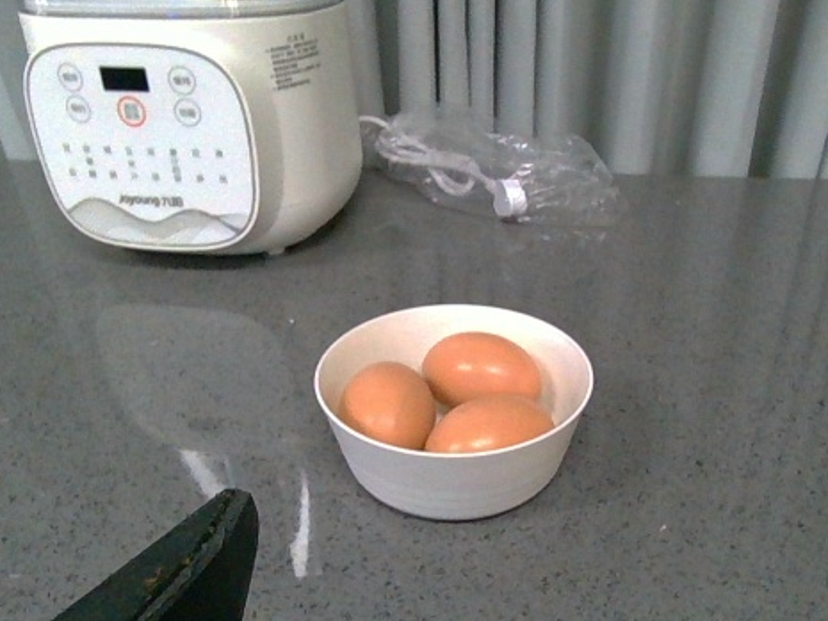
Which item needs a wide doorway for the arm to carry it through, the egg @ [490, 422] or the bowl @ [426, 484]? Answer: The bowl.
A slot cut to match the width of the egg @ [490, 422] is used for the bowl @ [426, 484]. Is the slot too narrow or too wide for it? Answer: Too narrow.
